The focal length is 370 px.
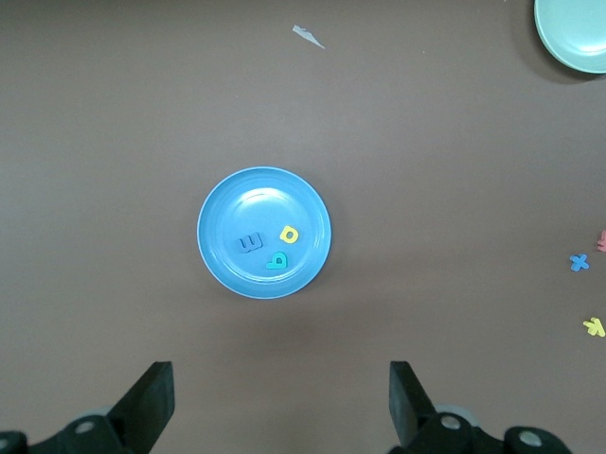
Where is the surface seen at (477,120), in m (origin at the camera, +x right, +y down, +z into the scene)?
(0.261, -0.168, 0.554)

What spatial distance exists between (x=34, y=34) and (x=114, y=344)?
0.48 metres

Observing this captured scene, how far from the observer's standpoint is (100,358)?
0.58 metres

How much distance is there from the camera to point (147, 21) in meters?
0.53

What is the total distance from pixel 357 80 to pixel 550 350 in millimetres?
531

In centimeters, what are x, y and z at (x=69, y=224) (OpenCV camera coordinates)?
(-36.4, -1.0, 56.1)

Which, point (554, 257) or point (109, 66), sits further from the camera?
point (554, 257)

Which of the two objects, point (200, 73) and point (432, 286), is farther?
point (432, 286)

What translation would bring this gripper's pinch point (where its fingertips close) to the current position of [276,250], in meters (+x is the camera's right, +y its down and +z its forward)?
(-0.034, -0.033, 0.400)

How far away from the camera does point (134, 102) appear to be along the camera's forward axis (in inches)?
21.40

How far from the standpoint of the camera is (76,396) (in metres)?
0.59

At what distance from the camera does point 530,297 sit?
1.915ft

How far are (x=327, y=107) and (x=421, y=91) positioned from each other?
0.14 m

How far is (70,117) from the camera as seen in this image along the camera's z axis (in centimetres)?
54.4

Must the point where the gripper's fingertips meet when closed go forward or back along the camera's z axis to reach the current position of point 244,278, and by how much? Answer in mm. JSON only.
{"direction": "forward", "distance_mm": 397}

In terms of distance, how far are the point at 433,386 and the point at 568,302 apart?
257 mm

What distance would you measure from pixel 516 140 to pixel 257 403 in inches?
22.94

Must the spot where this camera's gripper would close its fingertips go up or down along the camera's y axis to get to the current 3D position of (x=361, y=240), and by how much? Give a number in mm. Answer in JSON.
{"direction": "up", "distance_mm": 47}

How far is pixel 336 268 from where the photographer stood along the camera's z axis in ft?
1.88

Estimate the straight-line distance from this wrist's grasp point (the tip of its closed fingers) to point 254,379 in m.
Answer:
0.47

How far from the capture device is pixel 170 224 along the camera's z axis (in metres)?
0.56

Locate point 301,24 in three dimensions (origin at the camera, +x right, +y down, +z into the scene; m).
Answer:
(-0.006, -0.305, 0.536)

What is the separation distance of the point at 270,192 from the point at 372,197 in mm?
156

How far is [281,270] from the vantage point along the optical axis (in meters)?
0.56
